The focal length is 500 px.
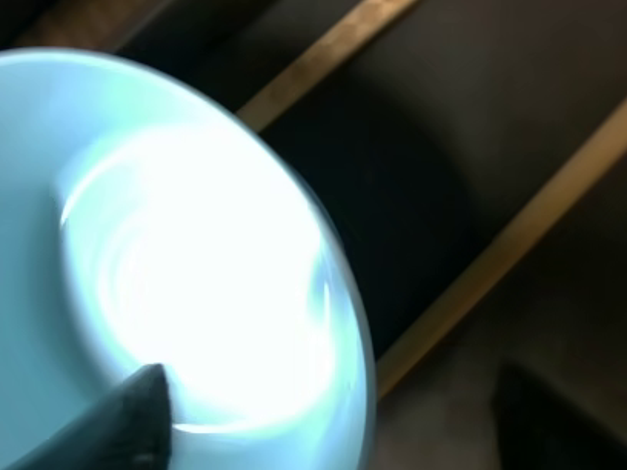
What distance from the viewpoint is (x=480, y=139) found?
0.384 feet

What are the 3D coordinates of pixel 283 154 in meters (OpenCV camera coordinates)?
(-0.007, -0.021, 0.128)

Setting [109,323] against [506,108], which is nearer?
[506,108]

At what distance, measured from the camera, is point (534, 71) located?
11.1 centimetres

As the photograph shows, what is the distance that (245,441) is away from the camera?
141 mm

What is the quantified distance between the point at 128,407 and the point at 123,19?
101mm

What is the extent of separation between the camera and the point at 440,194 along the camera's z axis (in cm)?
12.2

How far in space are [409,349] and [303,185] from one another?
0.168ft

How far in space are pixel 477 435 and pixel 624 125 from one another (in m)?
0.09

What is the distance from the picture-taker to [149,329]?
14.2 centimetres

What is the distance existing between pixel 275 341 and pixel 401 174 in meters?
0.06

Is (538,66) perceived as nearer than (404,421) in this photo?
Yes

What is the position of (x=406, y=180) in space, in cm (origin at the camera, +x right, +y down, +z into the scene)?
(2.3, -1.4, 12.3)

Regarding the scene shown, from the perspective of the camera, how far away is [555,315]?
0.12 metres

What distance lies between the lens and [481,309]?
126 millimetres

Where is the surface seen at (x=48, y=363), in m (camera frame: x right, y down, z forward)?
(-0.075, 0.036, 0.145)

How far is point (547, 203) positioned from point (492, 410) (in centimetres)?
5.7

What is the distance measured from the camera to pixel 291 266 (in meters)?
0.13

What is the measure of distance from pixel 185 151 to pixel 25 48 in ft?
0.20

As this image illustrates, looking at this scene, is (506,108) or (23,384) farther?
(23,384)

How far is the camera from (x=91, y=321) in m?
0.14
